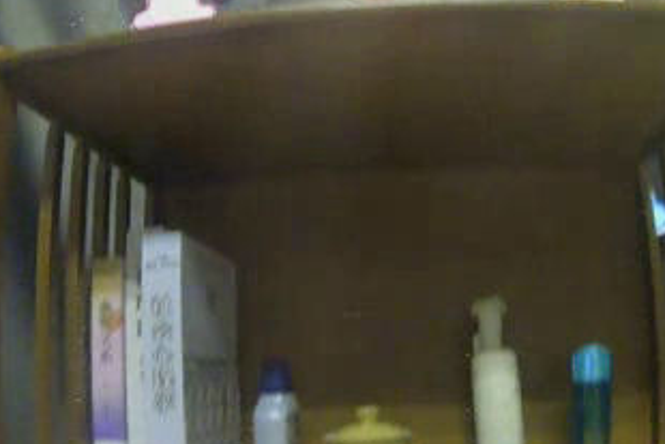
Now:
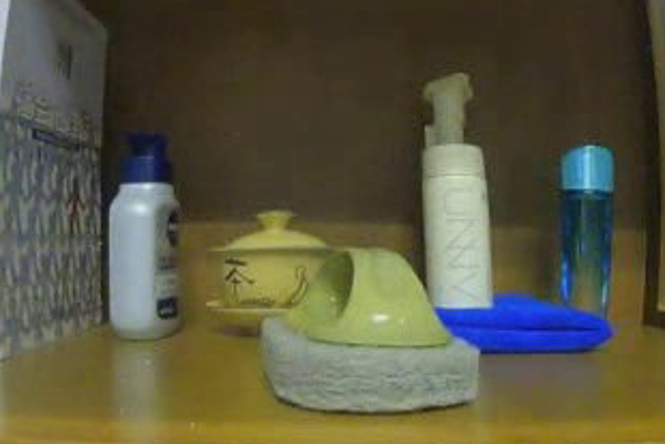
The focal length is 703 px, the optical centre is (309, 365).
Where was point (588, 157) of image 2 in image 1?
[590, 354]
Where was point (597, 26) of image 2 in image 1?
[604, 223]
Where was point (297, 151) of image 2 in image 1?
[382, 345]
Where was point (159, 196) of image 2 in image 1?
[287, 404]
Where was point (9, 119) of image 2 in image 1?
[187, 359]
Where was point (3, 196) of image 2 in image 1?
[188, 413]
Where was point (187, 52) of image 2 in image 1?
[295, 272]
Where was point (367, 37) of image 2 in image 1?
[429, 255]
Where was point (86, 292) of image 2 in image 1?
out of view
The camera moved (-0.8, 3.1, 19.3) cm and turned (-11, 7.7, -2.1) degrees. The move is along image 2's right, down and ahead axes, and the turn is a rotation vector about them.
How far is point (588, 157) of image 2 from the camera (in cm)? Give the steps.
Same point in image 1: (590, 354)
Lens distortion: too large to triangulate
Depth ≈ 40.1 cm
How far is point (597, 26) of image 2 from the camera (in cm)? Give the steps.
Same point in image 1: (604, 223)
Lens distortion: too large to triangulate
Depth ≈ 48.0 cm
